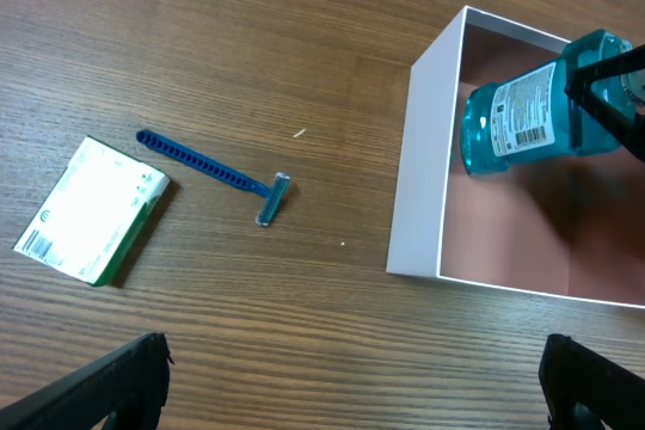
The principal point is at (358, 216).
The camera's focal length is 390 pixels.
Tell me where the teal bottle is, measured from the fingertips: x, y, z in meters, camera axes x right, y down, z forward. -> [0.121, -0.097, 0.179]
